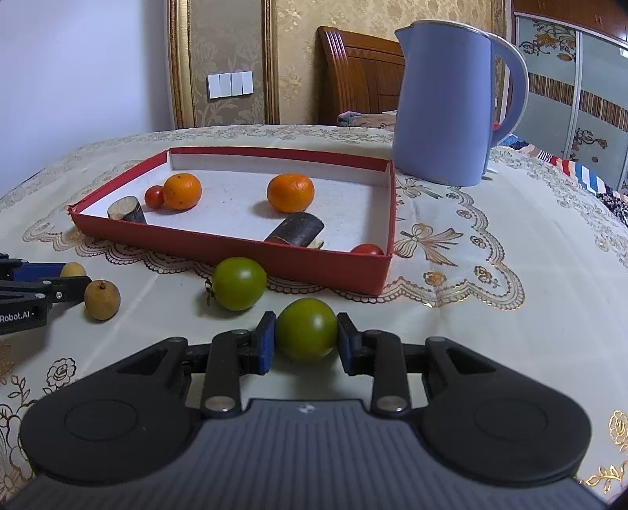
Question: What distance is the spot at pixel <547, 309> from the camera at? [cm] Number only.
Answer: 17.1

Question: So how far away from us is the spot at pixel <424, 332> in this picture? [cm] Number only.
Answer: 16.6

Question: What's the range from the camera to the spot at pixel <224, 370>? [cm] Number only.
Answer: 7.1

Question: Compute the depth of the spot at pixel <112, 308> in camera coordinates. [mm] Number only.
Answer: 169

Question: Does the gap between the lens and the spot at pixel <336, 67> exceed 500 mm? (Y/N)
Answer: Y

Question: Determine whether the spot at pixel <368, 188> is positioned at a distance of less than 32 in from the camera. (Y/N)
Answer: Y

